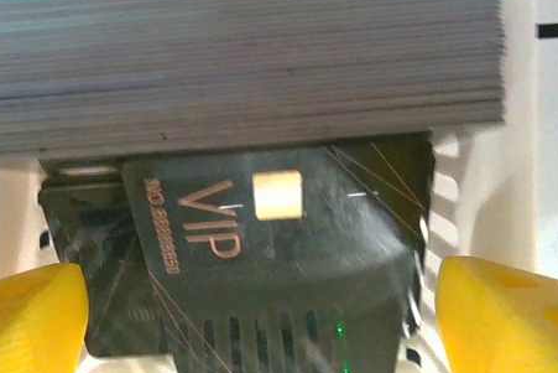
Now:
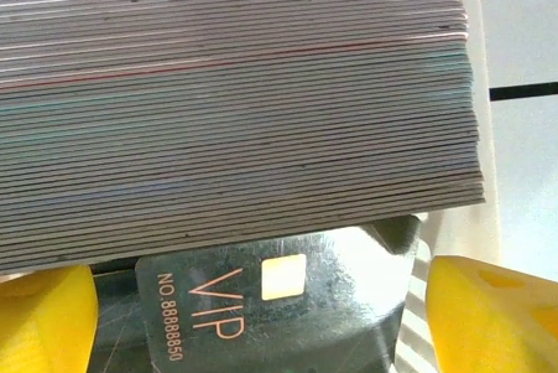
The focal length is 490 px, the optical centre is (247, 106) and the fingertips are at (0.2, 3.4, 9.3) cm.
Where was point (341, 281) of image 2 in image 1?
[343, 206]
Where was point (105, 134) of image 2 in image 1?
[89, 28]
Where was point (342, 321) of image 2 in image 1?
[347, 251]
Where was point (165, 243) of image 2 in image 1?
[146, 144]
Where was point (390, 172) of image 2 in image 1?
[393, 83]
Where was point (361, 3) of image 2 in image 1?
out of view
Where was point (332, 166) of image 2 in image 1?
[326, 73]
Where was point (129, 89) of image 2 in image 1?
out of view
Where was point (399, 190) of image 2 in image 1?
[402, 103]
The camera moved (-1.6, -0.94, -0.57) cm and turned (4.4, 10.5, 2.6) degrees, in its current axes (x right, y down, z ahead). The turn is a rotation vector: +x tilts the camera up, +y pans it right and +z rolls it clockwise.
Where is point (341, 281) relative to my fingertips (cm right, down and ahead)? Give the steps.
Same point in image 1: (343, 206)
Lens distortion: small
Corrected for the turn = (343, 206) rotated by (-4.4, -10.5, -2.6) degrees = (258, 241)
Disparity in x = 258 - 341 = -83 px
Pixels from centre = 258 - 247 = 11 px
Depth = (focal length * move right - pixels from centre * move ahead) / disparity = (490 * (-1.6) - 11 * (-0.57)) / (-83) = (-784 - (-6.27)) / (-83) = -777.73 / (-83) = 9.4 cm
Right of the camera = (x - centre x) * depth / focal length = (341 - 247) * 9.4 / 490 = 1.8 cm
Down from the camera = (y - centre y) * depth / focal length = (281 - 106) * 9.4 / 490 = 3.4 cm
From the fingertips = (right, down, depth) - fingertips = (1.8, 3.4, 9.4) - (0.2, 3.4, 9.3) = (1.6, 0.0, 0.1) cm
Would closing now pinch that exact spot? yes
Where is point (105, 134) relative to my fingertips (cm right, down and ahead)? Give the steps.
Same point in image 1: (89, 28)
Lens distortion: small
Corrected for the turn = (89, 28) rotated by (-4.4, -10.5, -2.6) degrees = (-18, 71)
Disparity in x = -18 - 105 = -123 px
Pixels from centre = -18 - 247 = -265 px
Depth = (focal length * move right - pixels from centre * move ahead) / disparity = (490 * (-1.6) - (-265) * (-0.57)) / (-123) = (-784 - 151.05) / (-123) = -935.05 / (-123) = 7.6 cm
Right of the camera = (x - centre x) * depth / focal length = (105 - 247) * 7.6 / 490 = -2.2 cm
Down from the camera = (y - centre y) * depth / focal length = (134 - 106) * 7.6 / 490 = 0.4 cm
From the fingertips = (right, down, depth) - fingertips = (-2.2, 0.4, 7.6) - (0.2, 3.4, 9.3) = (-2.4, -3.0, -1.7) cm
Would closing now pinch that exact spot? no
